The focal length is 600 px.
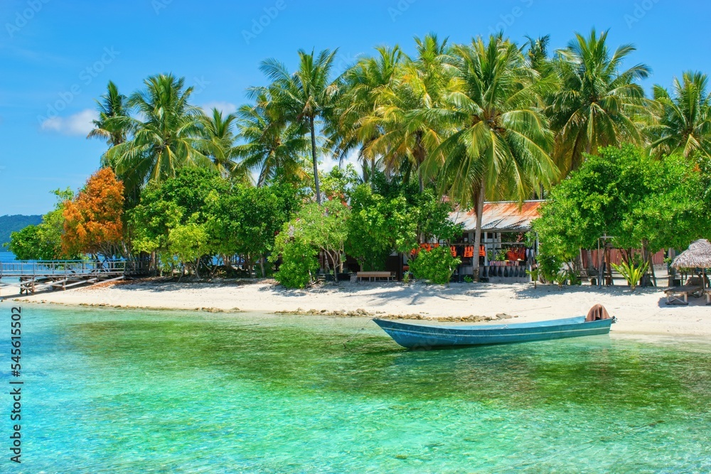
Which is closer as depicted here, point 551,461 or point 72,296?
point 551,461

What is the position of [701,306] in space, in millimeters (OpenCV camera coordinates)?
(10546, 2124, 18141)

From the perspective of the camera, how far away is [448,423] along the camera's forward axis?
30.8ft

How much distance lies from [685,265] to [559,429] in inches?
451

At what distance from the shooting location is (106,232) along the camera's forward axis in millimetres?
33250

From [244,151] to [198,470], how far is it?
2708cm

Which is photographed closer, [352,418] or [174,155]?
[352,418]

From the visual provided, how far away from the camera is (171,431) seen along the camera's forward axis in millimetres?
9188

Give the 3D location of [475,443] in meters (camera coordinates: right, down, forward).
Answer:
(1.71, 2.95, 8.49)

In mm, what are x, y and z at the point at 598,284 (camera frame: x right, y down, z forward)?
(9214, 1808, 22578)

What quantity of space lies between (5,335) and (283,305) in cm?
1002

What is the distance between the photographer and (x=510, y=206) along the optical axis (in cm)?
3022

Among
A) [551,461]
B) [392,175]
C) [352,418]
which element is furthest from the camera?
[392,175]

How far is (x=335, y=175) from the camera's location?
34.7 meters

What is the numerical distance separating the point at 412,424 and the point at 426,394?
1748 millimetres

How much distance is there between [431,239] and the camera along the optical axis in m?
28.1

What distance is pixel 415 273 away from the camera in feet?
84.3

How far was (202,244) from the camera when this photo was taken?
29.8 m

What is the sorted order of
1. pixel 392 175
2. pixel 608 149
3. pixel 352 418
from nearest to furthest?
pixel 352 418, pixel 608 149, pixel 392 175

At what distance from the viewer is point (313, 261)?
27.0 meters

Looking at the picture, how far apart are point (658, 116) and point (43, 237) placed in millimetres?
37573

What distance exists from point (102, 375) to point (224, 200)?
17.9m

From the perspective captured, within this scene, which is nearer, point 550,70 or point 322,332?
point 322,332
